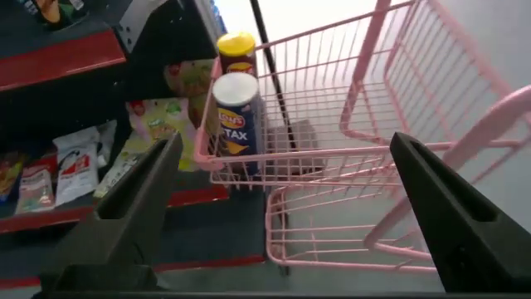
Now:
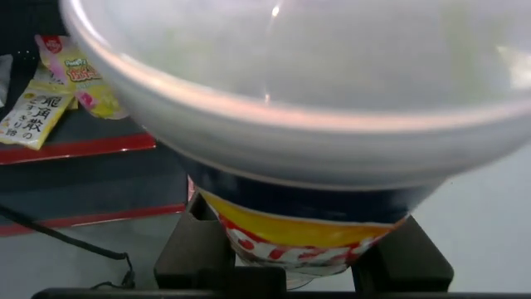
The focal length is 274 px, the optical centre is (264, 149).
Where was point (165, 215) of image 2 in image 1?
[243, 267]
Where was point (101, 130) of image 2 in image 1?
[179, 183]
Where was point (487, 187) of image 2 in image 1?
out of view
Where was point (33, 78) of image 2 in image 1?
[128, 138]
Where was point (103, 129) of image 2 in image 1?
[180, 182]
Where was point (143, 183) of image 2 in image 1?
[221, 233]
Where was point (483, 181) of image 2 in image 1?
out of view
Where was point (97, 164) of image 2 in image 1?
[181, 213]
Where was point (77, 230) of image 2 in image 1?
[163, 278]
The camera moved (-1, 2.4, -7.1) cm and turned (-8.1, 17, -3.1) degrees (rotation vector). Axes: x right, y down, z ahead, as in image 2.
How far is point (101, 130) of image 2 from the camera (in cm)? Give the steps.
Match in image 1: (179, 183)
Lens distortion: small
With the camera's turn undone = (179, 183) rotated by (8.1, -17, 3.1) degrees = (78, 138)
Parallax in x = 78 - 101 = -23 px
Pixels from centre = 78 - 264 = -186 px
Depth = (focal length · move right - pixels from centre · move ahead) / parallax = (274 · (-1) - (-186) · (-7.1)) / (-23) = (-274 - 1320.6) / (-23) = -1594.6 / (-23) = 69.3 cm
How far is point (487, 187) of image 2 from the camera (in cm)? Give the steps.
Match in image 1: out of view, so can't triangulate
Depth by eye ≈ 131.6 cm
